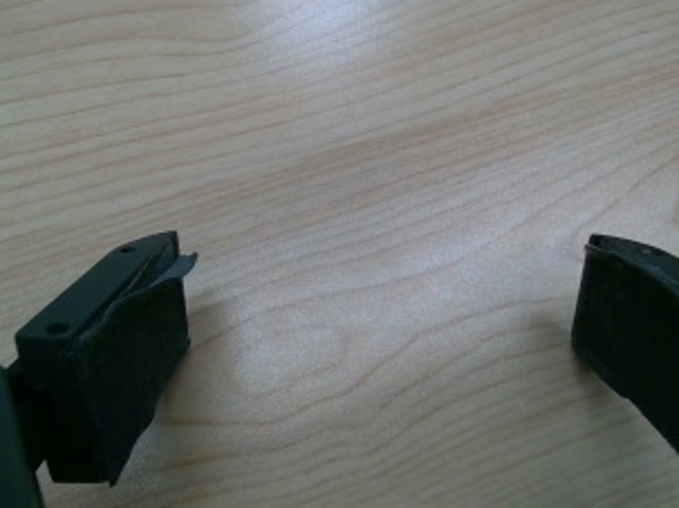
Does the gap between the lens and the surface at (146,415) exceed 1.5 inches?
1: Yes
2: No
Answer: 1
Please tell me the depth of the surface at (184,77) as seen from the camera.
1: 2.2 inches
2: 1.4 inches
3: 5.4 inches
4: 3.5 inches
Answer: 3
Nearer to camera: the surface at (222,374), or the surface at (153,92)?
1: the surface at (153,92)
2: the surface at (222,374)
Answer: 2
